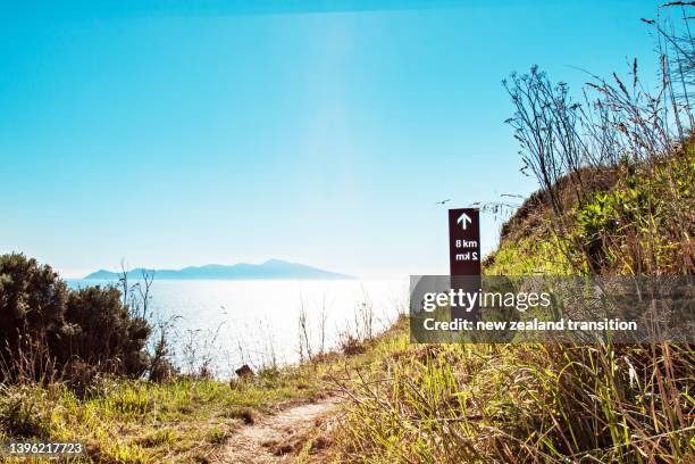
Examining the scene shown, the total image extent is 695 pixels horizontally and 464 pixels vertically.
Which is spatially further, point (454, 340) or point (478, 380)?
point (454, 340)

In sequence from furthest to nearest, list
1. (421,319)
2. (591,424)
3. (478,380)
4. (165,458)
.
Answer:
(421,319)
(165,458)
(478,380)
(591,424)

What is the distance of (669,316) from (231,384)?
5801 millimetres

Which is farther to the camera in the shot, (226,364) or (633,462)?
(226,364)

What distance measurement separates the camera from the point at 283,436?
178 inches

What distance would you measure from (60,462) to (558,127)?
5.22m

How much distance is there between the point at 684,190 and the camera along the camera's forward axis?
2.72 metres

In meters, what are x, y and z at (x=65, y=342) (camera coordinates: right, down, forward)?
(-4.33, 1.70, 7.39)

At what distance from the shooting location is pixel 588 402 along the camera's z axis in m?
2.10

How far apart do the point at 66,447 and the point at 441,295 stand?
199 inches

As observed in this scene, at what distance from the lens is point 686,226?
199cm

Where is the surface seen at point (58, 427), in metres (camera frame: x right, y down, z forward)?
(-2.43, 1.64, 4.04)

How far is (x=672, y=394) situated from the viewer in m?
1.55

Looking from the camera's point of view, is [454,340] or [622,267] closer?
[622,267]

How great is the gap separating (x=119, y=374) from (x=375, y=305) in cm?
500

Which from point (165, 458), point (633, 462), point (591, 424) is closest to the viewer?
point (633, 462)

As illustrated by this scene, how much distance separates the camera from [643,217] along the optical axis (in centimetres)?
282

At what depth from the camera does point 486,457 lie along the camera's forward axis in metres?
2.06

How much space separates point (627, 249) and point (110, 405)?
482 cm

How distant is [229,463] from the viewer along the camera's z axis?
3906 mm

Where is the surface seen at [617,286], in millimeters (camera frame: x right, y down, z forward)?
(1502, 300, 2680)

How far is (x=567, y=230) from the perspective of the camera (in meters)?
2.48

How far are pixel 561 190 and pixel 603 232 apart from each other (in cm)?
172
